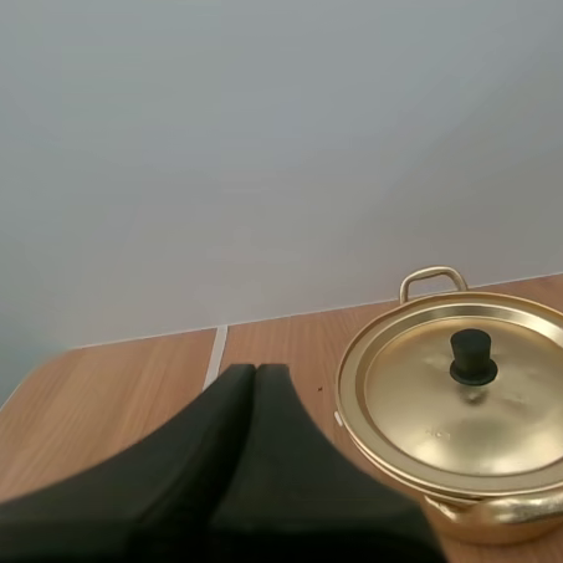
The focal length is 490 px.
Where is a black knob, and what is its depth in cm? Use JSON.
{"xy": [472, 367], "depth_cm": 28.2}
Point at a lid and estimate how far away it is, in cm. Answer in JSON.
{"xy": [476, 394], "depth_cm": 27.9}
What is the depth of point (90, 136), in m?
0.426
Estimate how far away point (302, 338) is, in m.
0.484
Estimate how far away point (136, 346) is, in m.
0.530
